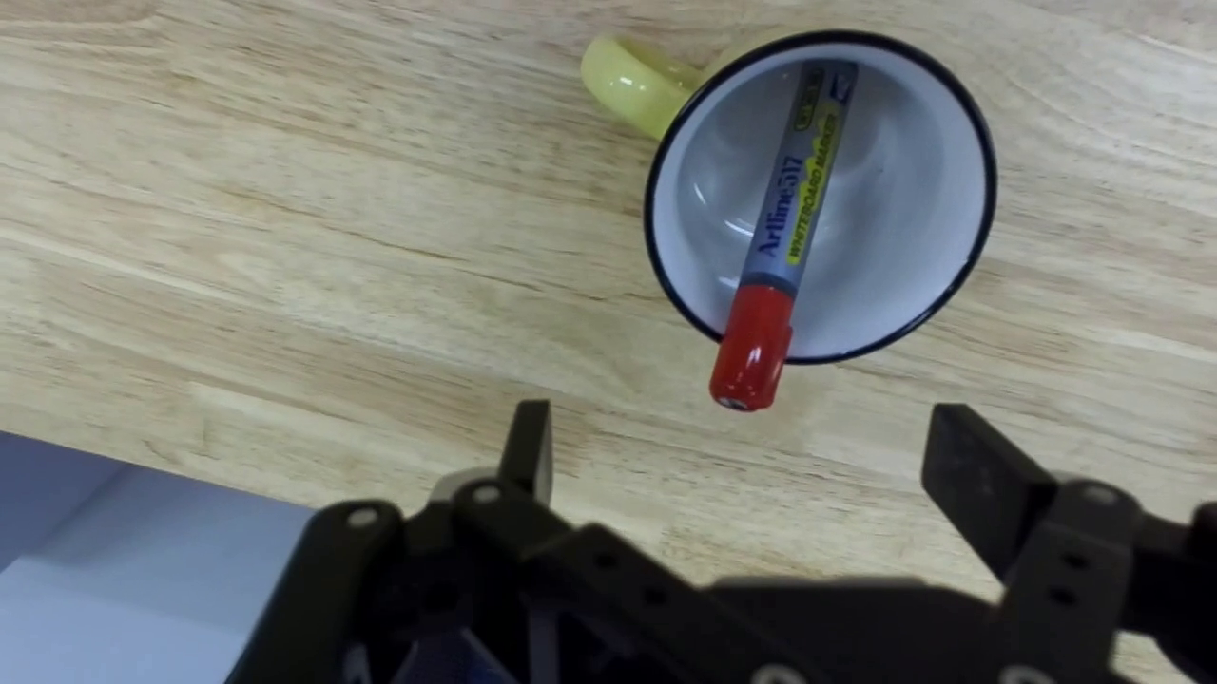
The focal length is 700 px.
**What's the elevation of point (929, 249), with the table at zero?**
Its height is 68 mm.

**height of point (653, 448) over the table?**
Its height is 0 mm.

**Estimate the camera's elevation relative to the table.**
It's 281 mm up.

